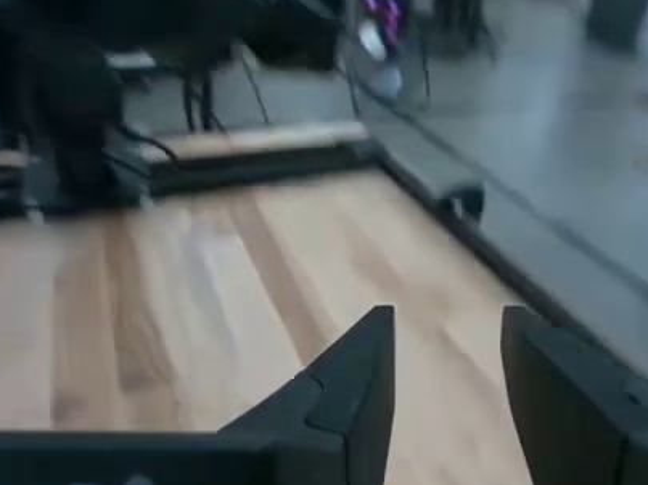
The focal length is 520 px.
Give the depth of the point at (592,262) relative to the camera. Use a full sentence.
The estimated depth of the point at (592,262) from the camera is 203.4 centimeters.
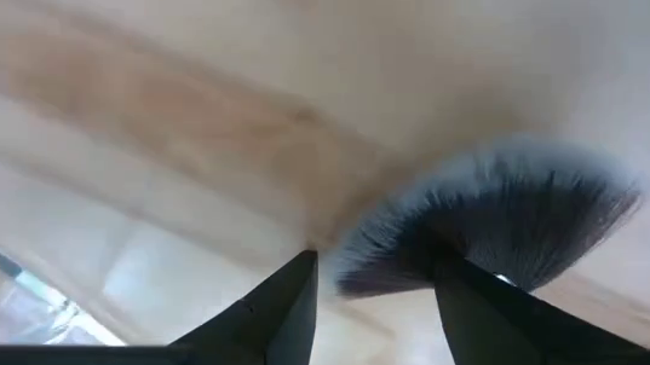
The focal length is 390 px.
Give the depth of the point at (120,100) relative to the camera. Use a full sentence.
The estimated depth of the point at (120,100) from the camera is 8.7 centimeters.
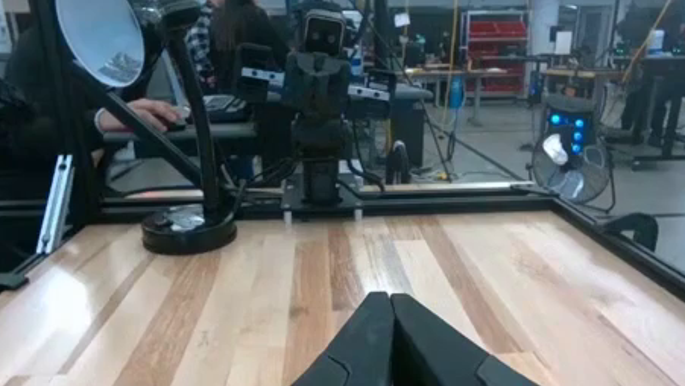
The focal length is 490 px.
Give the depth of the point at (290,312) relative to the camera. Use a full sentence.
The estimated depth of the point at (290,312) from the camera is 48.7 centimeters.
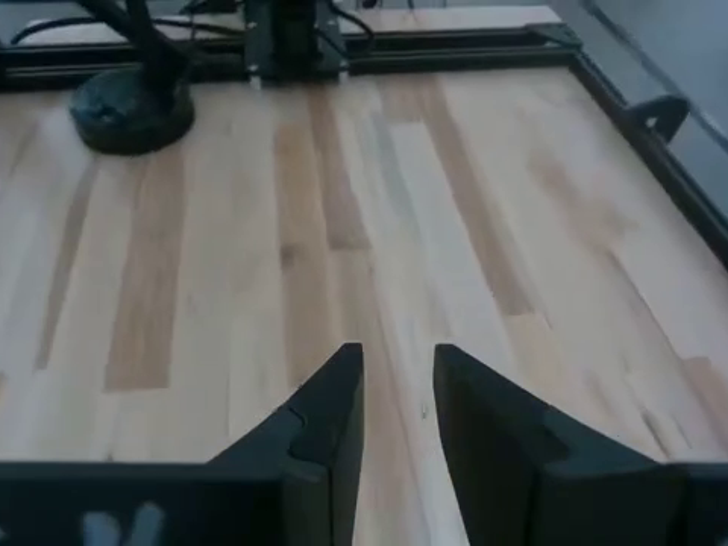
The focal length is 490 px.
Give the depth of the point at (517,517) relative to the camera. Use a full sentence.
The estimated depth of the point at (517,517) from the camera is 6.6 centimeters.
